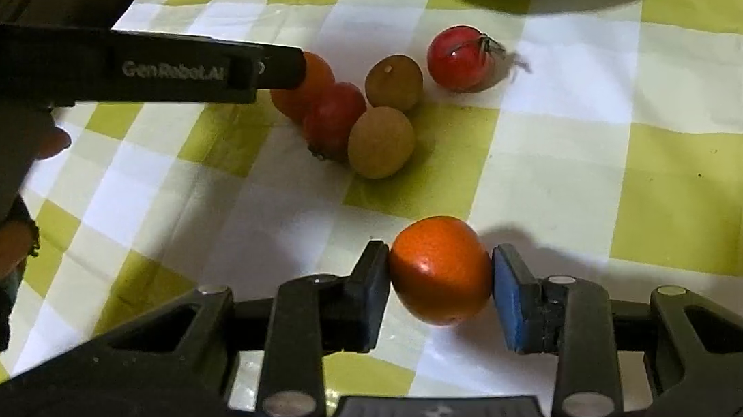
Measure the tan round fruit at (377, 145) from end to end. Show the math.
Actual span ≈ 3.0 cm
Edges: (355, 171), (404, 116)
Apparent span = √((404 - 355)² + (171 - 116)²) = 74 px
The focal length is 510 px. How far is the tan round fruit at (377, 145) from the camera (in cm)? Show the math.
Distance = focal length × actual span / apparent span = 510 × 3.0 / 74 = 20.7 cm
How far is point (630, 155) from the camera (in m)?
0.19
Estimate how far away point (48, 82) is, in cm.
10.1
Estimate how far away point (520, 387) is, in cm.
15.8
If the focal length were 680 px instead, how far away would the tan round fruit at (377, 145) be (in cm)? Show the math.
Distance = focal length × actual span / apparent span = 680 × 3.0 / 74 = 27.6 cm
